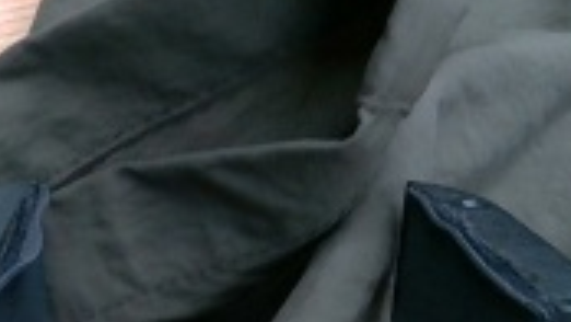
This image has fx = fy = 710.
> What's the distance from my viewpoint to the spot at [132, 37] (millimeters)?
By my estimate, the spot at [132, 37] is 109 millimetres from the camera.
> So how far away from us is the spot at [211, 1] in this picture (millimeters)?
In camera coordinates, the spot at [211, 1] has a depth of 108 millimetres.
> what is distance of the spot at [411, 8] to the camera
Measure in millimeters.
The camera sees the spot at [411, 8] at a depth of 105 millimetres.
> i need the depth for the spot at [405, 225]
Measure in millimeters.
Along the camera's viewing axis, the spot at [405, 225] is 100 millimetres out.
> What is the depth value of the spot at [119, 228] (millimeters)?
From the lens, the spot at [119, 228] is about 103 millimetres away.
